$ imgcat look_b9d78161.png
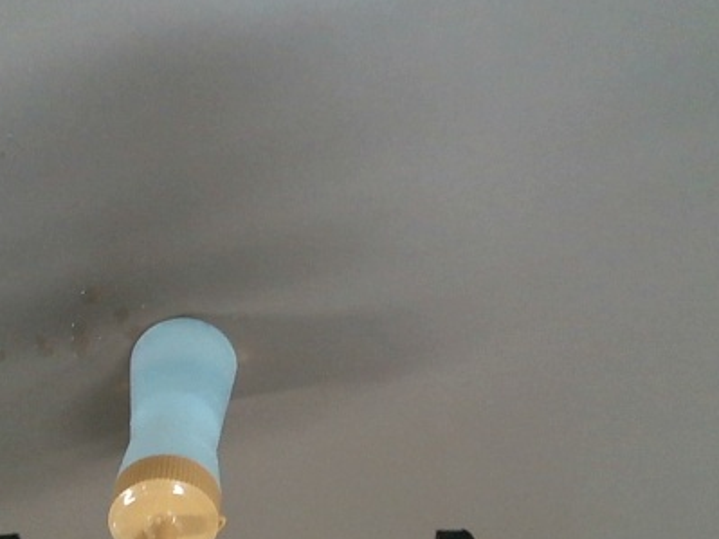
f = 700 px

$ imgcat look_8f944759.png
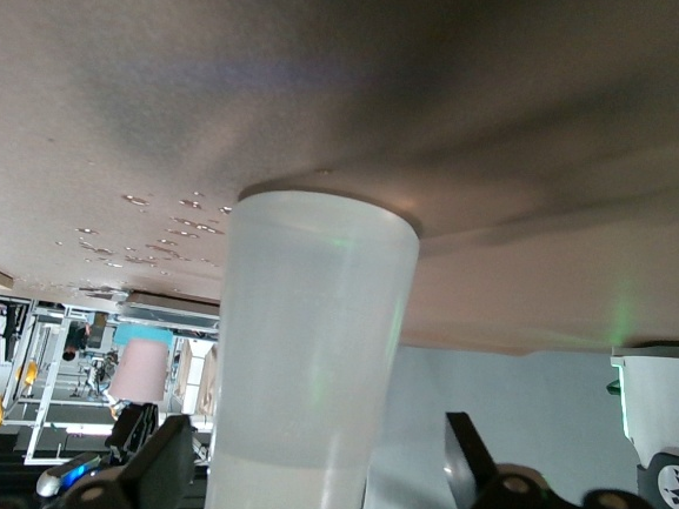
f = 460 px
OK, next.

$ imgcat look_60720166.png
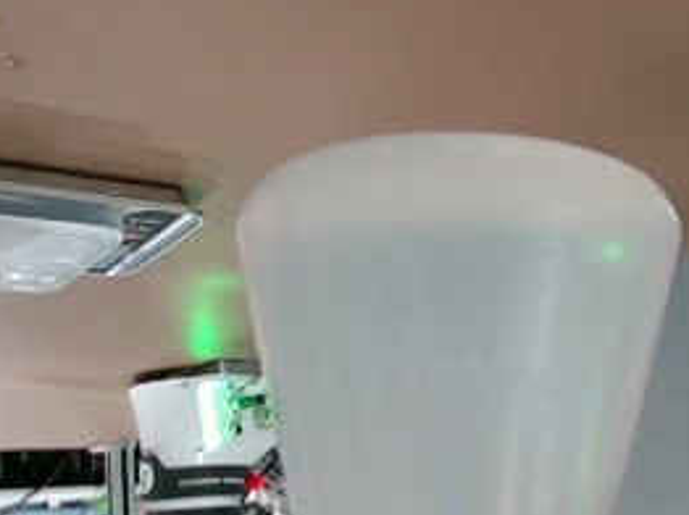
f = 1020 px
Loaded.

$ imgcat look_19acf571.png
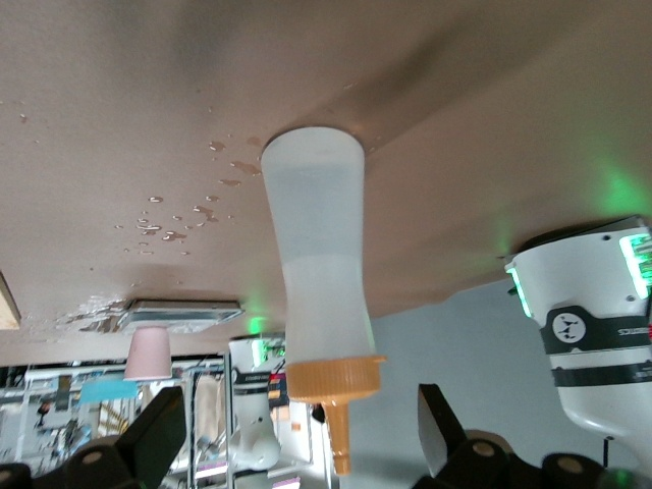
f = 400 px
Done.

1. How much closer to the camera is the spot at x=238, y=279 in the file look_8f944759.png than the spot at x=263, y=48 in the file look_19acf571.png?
30 mm
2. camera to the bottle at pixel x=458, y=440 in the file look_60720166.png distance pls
135 mm
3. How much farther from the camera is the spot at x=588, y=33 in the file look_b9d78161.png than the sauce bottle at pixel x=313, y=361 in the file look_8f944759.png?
289 mm
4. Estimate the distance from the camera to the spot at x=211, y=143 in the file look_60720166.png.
621 mm
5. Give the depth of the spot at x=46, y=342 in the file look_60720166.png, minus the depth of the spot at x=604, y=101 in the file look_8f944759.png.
1004 mm
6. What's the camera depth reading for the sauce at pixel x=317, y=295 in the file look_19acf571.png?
217 mm
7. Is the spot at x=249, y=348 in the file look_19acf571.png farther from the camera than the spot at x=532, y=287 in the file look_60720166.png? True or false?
true
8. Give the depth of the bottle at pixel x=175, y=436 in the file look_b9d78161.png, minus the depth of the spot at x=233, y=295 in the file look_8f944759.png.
191 mm
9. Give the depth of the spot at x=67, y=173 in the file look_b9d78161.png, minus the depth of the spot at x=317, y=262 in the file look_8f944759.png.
265 mm
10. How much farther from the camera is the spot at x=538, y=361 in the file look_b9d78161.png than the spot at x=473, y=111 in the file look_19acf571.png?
265 mm
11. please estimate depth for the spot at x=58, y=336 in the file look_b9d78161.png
443 mm
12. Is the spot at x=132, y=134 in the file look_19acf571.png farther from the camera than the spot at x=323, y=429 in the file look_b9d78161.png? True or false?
false
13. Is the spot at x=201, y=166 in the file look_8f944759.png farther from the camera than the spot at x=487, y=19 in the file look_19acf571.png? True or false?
false
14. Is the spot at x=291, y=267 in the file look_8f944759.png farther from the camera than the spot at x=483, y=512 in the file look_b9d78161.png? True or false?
false
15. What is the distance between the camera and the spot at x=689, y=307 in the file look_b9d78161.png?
512 mm
